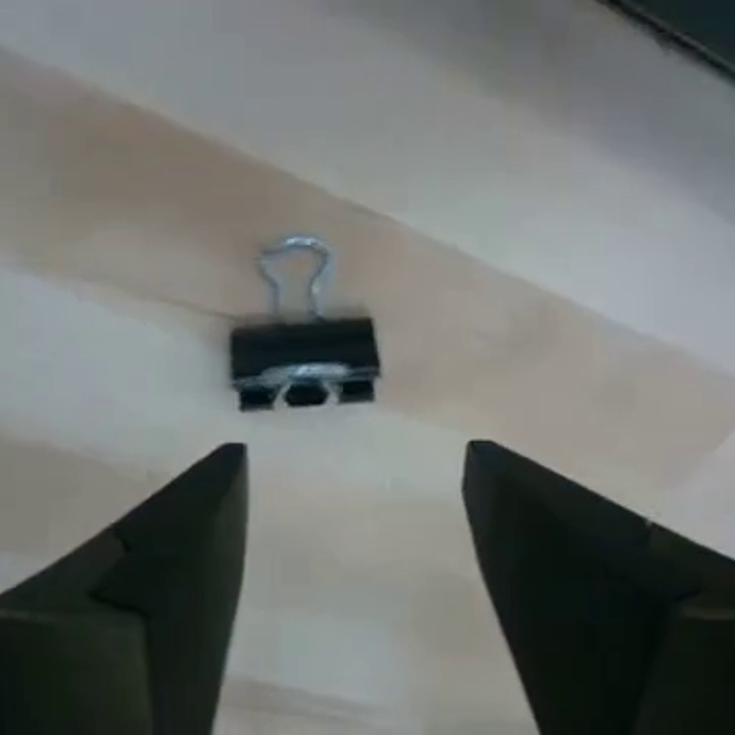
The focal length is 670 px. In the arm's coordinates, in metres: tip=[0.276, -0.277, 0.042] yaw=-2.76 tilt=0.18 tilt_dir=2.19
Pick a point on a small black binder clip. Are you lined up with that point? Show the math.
Small black binder clip: pixel (303, 364)
Spot straight below the gripper: (351, 352)
Gap right in the image ≈ -0.010 m
Gap up in the image ≈ -0.003 m
Image right, in the arm's axes = (cos(yaw), sin(yaw)) = (cos(-2.76), sin(-2.76)) = (-0.928, -0.372)
Image up, in the arm's axes = (-sin(yaw), cos(yaw)) = (0.372, -0.928)
Move = gap right × image right + gap up × image up = -0.010 × (-0.928, -0.372) + (-0.003) × (0.372, -0.928) = (0.008, 0.007) m
Goal = tip + move = (0.276, -0.277) + (0.008, 0.007) = (0.284, -0.270) m
Length of the move = √(0.008² + 0.007²) = 0.011 m
Lined up (within 0.02 m)? 0.011 < 0.02, so yes
